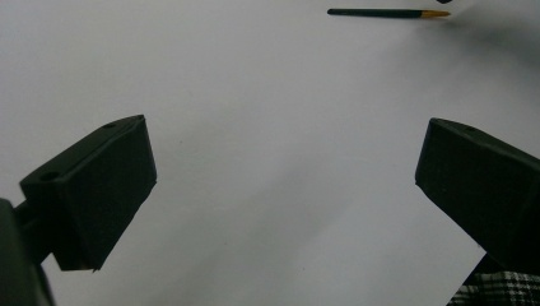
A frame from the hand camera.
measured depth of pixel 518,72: 28.0 cm
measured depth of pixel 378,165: 19.8 cm
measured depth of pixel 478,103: 24.7 cm
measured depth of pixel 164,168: 17.6 cm
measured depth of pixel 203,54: 23.9 cm
